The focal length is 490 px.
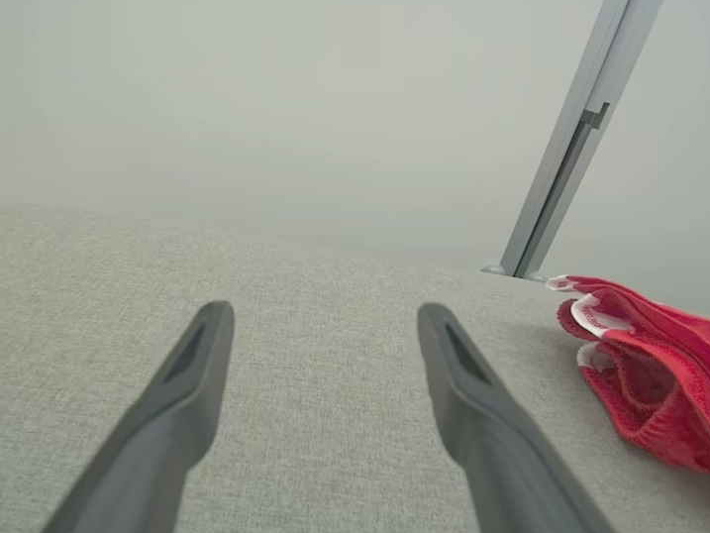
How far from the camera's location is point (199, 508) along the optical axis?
0.196 m

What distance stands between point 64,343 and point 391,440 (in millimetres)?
190

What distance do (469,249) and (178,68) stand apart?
1.634ft

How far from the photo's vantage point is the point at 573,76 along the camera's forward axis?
65.5cm

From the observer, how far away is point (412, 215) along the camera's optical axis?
2.457 feet

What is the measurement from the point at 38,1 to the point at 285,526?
73.3 centimetres

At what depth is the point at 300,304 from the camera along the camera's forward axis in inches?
13.55

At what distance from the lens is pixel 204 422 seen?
80 mm

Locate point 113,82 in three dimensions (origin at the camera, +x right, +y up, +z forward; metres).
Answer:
(-0.336, 0.257, 0.669)

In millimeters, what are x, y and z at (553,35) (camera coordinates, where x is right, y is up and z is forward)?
(252, 296, 632)

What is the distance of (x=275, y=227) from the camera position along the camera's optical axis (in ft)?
2.492

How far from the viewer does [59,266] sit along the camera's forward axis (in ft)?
1.118

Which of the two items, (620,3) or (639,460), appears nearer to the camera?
(639,460)

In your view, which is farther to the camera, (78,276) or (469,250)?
(469,250)

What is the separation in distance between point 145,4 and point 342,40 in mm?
258

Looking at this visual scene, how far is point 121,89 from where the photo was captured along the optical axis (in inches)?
26.49

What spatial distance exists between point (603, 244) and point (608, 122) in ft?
0.617

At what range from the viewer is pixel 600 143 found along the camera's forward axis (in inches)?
27.37

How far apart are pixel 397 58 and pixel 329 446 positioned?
0.553 metres

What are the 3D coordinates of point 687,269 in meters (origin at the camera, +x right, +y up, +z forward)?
(0.530, -0.005, 0.782)

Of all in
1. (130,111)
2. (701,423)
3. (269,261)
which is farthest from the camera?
(130,111)

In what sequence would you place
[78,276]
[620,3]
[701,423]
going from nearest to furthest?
[701,423]
[78,276]
[620,3]

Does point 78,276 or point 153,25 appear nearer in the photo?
point 78,276
